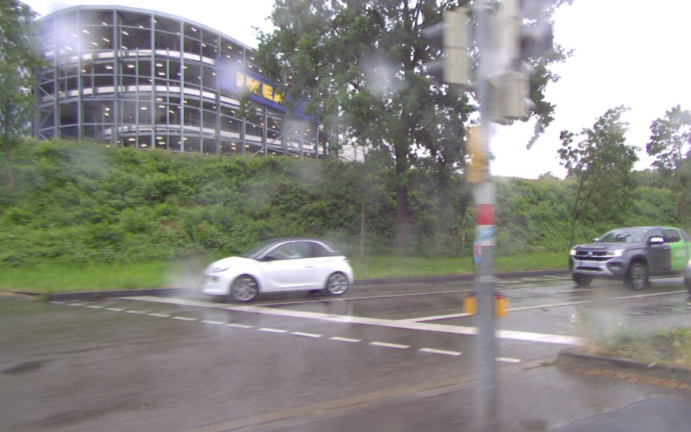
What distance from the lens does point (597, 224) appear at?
33990 mm

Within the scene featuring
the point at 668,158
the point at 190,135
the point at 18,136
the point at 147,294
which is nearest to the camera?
the point at 147,294

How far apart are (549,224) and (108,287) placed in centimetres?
2968

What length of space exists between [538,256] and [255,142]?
5612 cm

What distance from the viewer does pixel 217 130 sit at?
61.9 m

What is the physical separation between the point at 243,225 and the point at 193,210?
265cm

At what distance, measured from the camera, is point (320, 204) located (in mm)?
24487

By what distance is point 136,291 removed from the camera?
36.3ft

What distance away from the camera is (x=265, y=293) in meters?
9.98

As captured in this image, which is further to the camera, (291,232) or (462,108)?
(291,232)

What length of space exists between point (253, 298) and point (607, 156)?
20651 mm

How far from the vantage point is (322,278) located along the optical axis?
34.7ft

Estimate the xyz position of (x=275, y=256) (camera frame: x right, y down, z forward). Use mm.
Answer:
(-1647, 922, 10104)

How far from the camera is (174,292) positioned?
1155 centimetres

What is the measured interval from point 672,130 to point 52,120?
77.6 metres

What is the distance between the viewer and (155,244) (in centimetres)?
1719

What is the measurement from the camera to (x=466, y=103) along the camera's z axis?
3.07m

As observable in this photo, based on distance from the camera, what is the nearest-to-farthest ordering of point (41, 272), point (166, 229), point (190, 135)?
point (41, 272) < point (166, 229) < point (190, 135)

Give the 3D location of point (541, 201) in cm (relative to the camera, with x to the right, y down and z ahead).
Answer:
(1618, -118, 3398)

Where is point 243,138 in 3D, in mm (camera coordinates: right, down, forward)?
(-15536, -11347, 66386)

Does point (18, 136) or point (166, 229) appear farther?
point (18, 136)

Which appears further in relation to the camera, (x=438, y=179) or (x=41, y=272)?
(x=438, y=179)

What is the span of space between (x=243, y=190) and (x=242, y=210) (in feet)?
5.24
